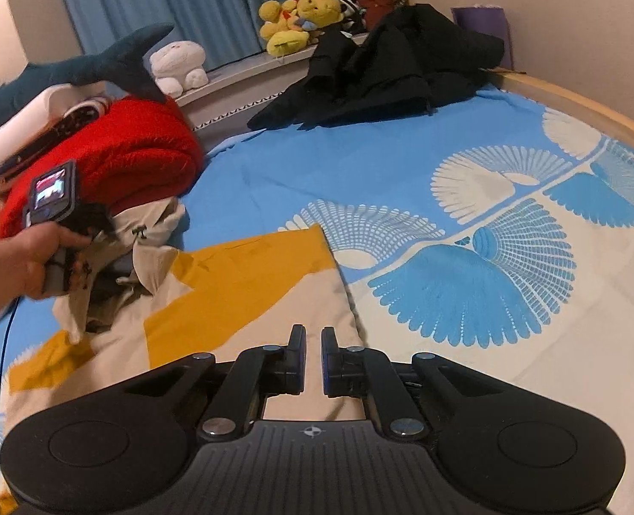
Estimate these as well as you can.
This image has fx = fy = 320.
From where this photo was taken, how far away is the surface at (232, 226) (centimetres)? about 49.4 centimetres
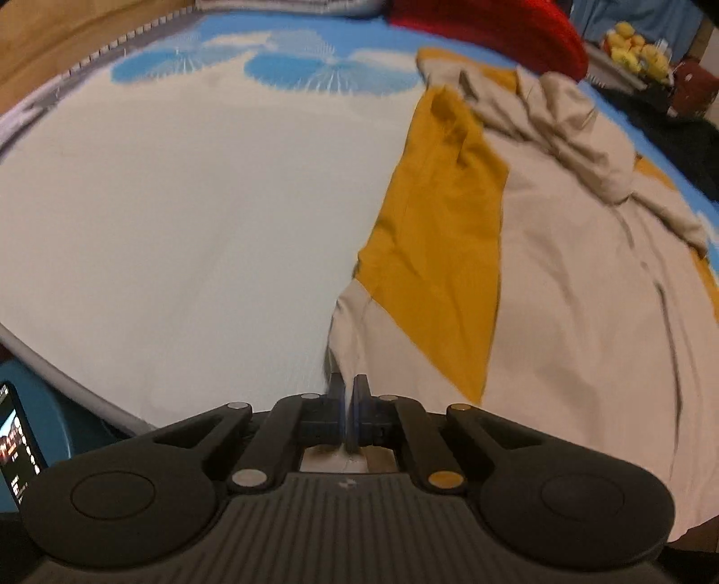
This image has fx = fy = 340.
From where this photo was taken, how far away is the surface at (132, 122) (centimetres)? about 31.6 centimetres
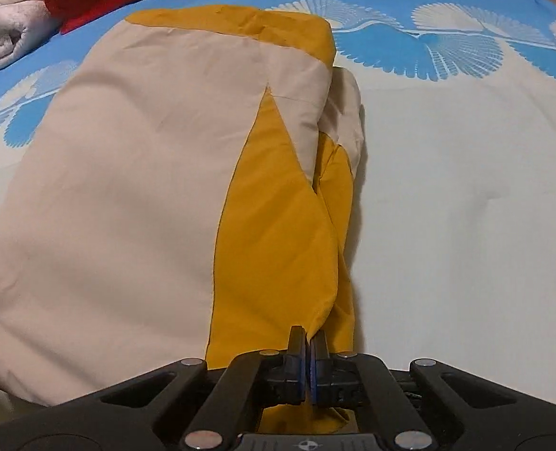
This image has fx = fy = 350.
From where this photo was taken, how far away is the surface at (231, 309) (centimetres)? about 16.2 centimetres
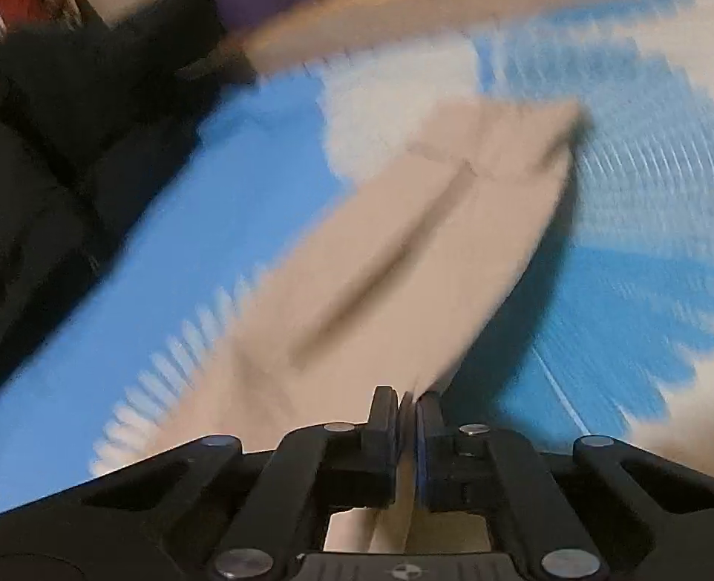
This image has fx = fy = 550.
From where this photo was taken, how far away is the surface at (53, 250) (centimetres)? about 47.4 centimetres
